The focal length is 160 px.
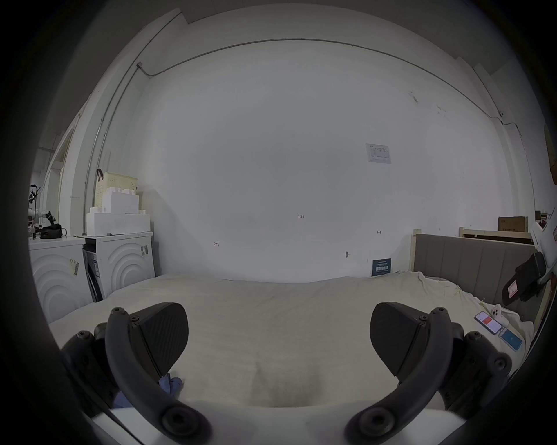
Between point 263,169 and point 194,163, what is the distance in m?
0.618

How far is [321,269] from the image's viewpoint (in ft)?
3.753

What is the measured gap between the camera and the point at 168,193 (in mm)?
1242

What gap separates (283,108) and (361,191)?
0.928 m

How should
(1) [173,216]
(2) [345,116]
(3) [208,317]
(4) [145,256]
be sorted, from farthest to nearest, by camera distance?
1. (1) [173,216]
2. (2) [345,116]
3. (4) [145,256]
4. (3) [208,317]

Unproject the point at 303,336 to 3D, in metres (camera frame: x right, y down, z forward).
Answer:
(0.087, 0.410, 0.500)

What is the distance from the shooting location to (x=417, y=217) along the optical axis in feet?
3.529

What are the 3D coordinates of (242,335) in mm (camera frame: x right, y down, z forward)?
(-134, 411, 497)

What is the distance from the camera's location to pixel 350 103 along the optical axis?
1.111 meters

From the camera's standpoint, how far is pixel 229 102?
1198mm

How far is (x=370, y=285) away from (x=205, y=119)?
6.112 ft

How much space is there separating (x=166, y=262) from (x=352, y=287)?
1.516 meters

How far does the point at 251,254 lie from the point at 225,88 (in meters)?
1.582

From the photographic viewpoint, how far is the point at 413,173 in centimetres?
107.7

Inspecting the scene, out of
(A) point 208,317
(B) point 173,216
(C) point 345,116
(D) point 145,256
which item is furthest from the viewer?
(B) point 173,216

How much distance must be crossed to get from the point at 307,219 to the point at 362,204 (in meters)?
0.436

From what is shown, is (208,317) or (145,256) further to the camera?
(145,256)

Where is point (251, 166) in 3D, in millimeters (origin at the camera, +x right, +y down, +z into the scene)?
(-206, -431, 1184)

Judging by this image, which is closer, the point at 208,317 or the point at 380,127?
the point at 208,317

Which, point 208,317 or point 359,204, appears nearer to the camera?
point 208,317

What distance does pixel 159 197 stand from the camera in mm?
1251

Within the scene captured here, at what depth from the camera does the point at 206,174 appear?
1.211 metres

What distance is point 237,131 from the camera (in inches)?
46.92
